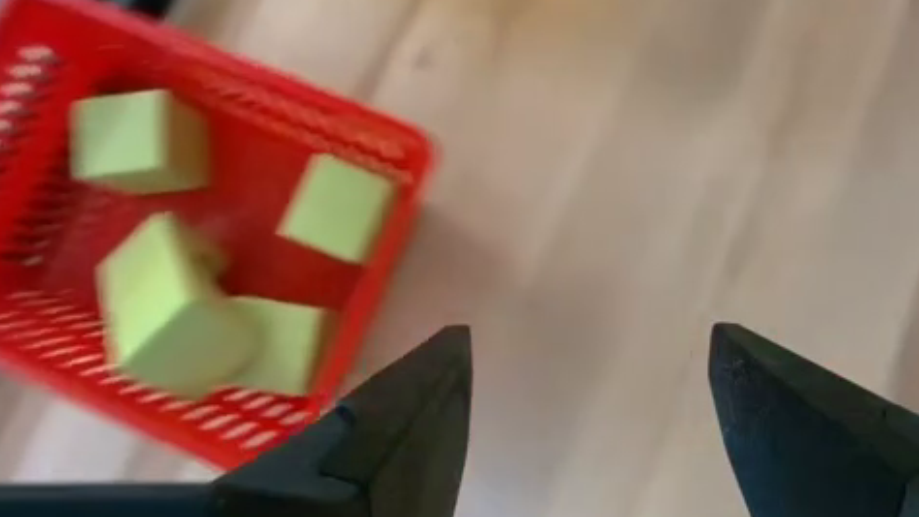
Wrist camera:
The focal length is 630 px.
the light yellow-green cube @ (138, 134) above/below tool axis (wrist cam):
up by 1.8 centimetres
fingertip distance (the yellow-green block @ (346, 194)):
13.3 centimetres
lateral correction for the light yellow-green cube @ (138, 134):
left by 15.1 centimetres
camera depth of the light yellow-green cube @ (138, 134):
21.7 centimetres
